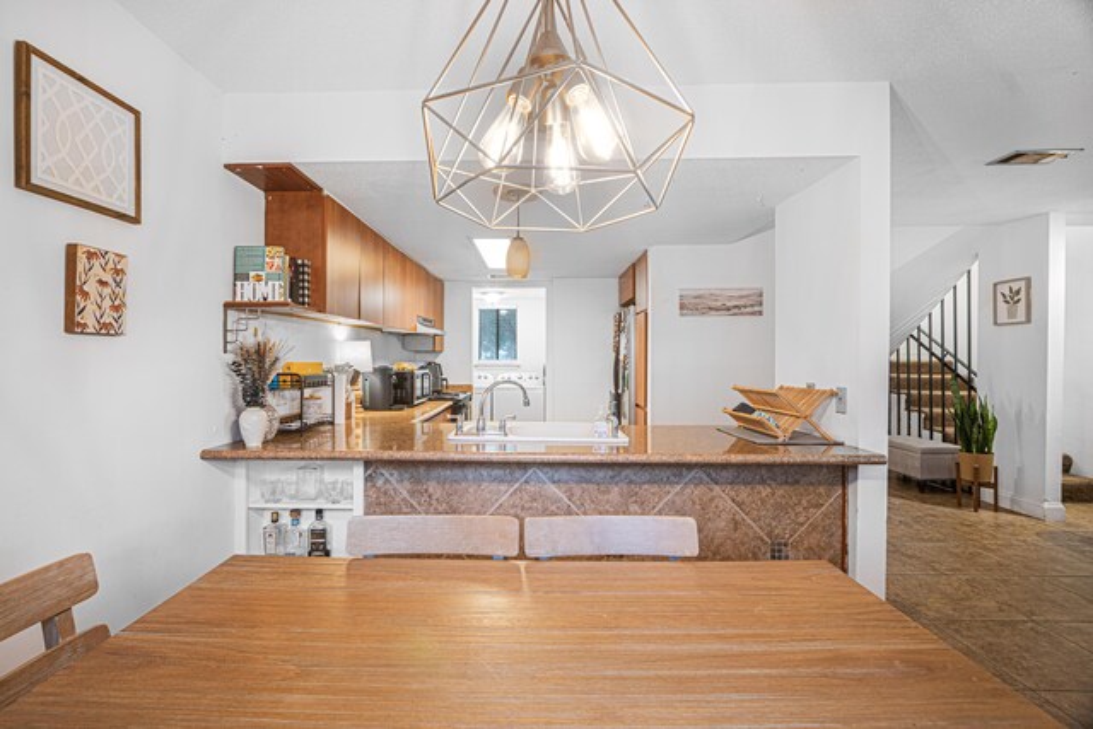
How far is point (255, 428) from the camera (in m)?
2.273
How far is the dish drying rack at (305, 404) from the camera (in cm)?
281.4
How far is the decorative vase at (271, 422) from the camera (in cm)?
242.8
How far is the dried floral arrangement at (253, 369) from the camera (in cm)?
238.5
